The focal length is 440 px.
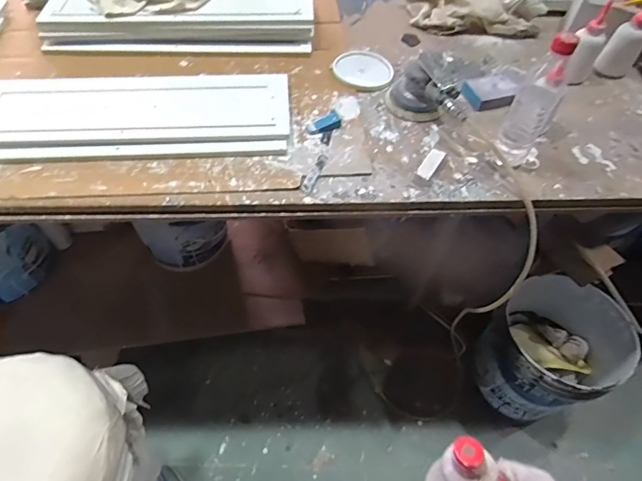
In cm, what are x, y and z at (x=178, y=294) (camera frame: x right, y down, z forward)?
(-44.2, 16.5, 131.6)

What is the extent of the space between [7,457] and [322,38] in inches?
38.80

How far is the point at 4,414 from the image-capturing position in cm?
64.7

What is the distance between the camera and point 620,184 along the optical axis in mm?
789

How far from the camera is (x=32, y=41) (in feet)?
3.064

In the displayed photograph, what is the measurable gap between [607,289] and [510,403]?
15.15 inches

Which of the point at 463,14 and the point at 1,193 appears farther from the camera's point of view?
the point at 463,14

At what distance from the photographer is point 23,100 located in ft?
2.555

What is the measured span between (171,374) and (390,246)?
745mm

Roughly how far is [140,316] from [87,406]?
0.666m

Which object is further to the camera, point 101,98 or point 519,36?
point 519,36

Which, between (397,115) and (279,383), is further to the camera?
(279,383)

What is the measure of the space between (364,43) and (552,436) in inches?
47.45

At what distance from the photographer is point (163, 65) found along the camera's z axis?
912 millimetres

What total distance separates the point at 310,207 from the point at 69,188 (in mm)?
406

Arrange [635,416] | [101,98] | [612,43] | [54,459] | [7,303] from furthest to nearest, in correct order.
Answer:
[635,416], [7,303], [612,43], [101,98], [54,459]

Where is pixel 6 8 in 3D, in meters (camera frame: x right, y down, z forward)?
(-0.770, -0.569, 1.000)

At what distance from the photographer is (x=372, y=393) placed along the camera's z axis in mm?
1334

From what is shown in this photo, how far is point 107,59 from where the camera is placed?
2.981 feet

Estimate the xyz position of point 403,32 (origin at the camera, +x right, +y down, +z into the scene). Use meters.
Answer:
(0.193, -0.497, 1.055)

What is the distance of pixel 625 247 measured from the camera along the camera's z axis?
1430 millimetres

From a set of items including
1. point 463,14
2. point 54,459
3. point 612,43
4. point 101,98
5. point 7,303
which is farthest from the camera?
point 7,303

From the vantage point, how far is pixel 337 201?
724mm
